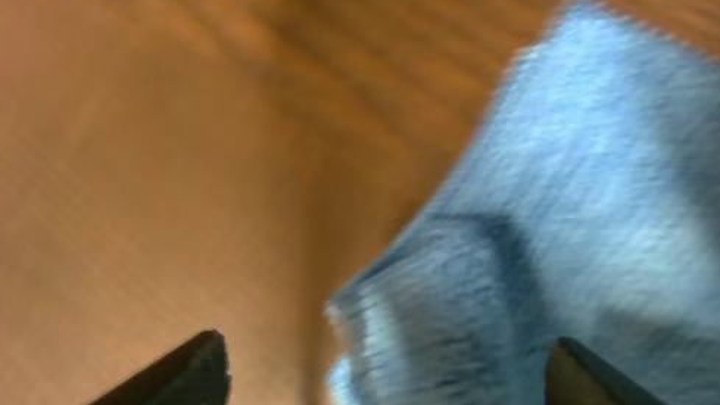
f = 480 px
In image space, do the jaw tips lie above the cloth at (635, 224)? no
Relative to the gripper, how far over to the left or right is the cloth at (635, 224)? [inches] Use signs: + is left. -2.8
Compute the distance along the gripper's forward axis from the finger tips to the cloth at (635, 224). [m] 0.049
